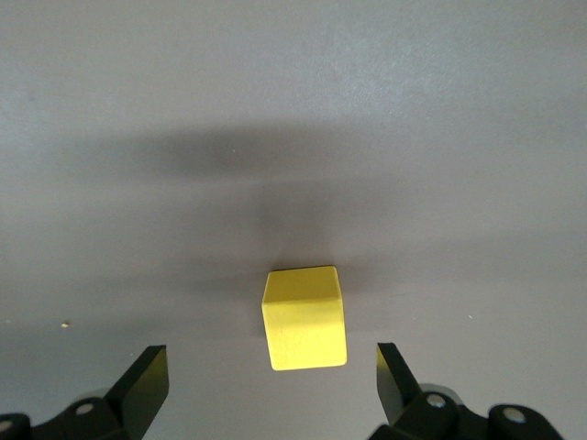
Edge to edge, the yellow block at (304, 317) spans 5.0 cm.
